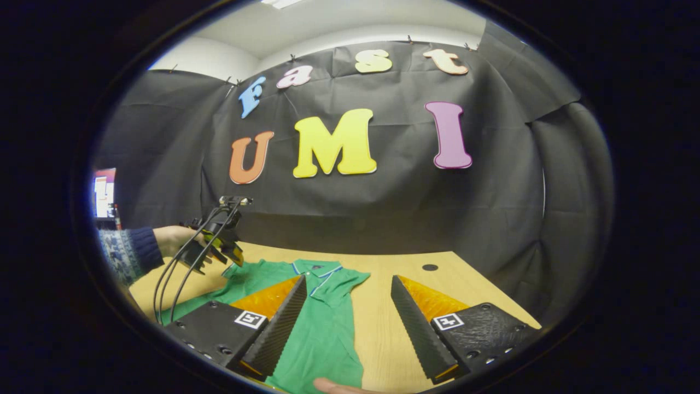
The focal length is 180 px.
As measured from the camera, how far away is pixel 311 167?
2.288ft

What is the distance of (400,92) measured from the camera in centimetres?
60.6

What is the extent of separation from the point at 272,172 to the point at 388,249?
63.8cm

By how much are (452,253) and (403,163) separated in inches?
17.23

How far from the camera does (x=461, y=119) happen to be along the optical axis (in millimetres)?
512

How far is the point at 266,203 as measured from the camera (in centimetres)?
73.8

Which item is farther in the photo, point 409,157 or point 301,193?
point 301,193

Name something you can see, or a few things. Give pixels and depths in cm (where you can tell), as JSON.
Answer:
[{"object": "lit screen", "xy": [104, 191]}, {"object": "shirt", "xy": [323, 323], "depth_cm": 26.6}]

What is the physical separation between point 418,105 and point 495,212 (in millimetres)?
567

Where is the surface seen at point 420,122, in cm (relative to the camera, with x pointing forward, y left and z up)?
(57.2, -26.3, 34.4)

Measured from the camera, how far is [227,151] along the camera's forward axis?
32.28 inches

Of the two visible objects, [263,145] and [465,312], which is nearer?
[465,312]

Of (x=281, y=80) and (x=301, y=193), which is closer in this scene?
(x=301, y=193)

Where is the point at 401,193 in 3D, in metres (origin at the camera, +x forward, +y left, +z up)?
(0.603, -0.175, 0.035)

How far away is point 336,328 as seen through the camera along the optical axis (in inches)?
9.95

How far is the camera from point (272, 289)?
0.11m

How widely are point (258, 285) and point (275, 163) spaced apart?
59.6cm

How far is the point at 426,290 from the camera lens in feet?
0.35
